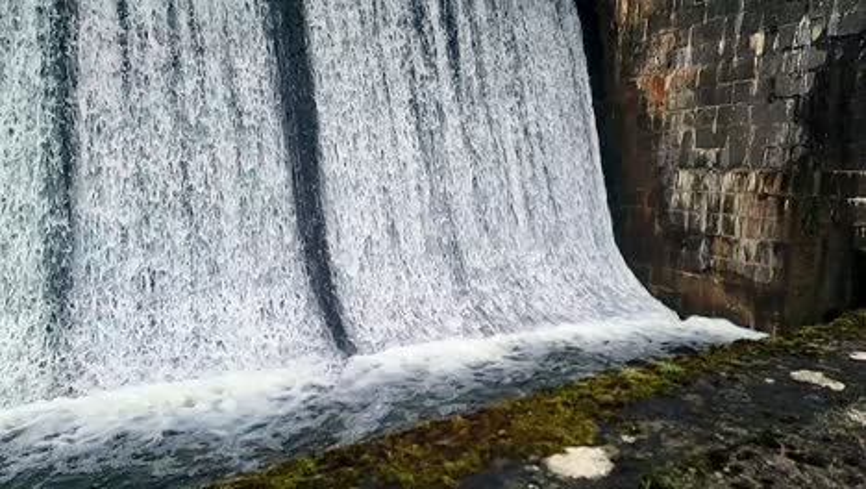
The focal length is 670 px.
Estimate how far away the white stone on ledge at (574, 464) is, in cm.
161.6
